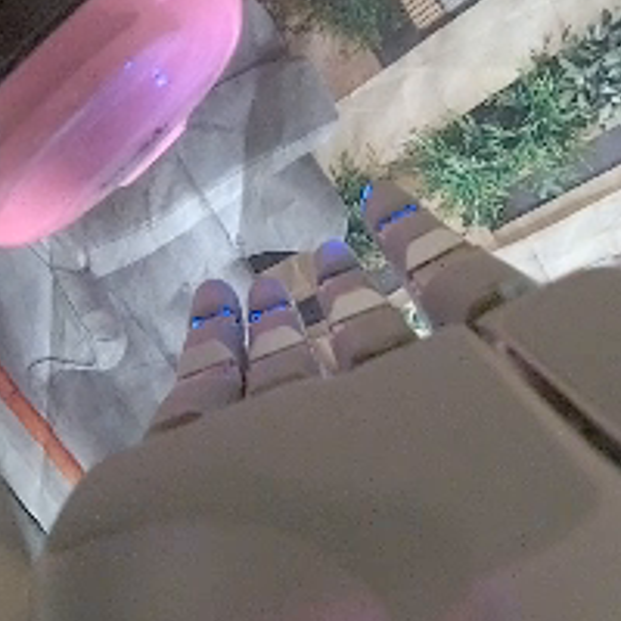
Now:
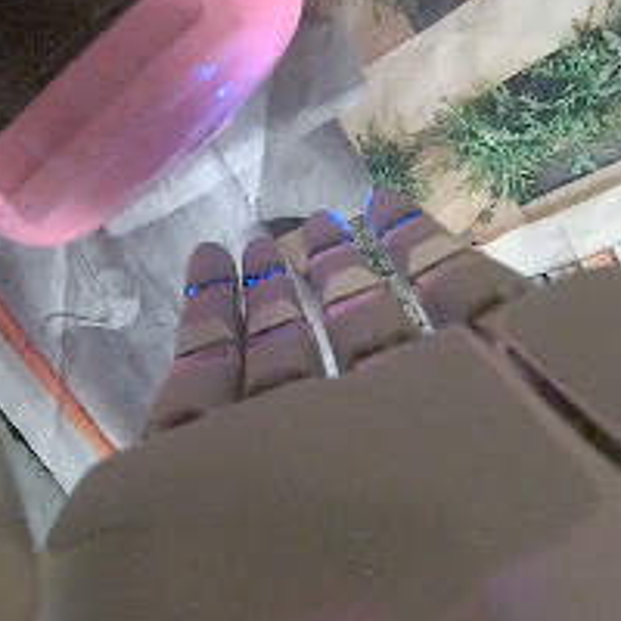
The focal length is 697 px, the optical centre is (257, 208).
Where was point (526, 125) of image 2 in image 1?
[492, 153]
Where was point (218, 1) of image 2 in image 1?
[153, 8]
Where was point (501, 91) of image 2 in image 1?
[466, 121]
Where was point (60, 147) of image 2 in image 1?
[11, 138]
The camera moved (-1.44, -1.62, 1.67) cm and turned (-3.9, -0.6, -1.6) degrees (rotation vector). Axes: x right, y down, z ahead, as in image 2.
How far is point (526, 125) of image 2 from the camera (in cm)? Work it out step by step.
In image 1: (492, 153)
Lens distortion: small, but non-square pixels can throw off triangulation
Depth ≈ 63.3 cm
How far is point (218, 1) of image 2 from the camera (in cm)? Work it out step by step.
In image 1: (153, 8)
Lens distortion: small, but non-square pixels can throw off triangulation
Depth ≈ 15.4 cm
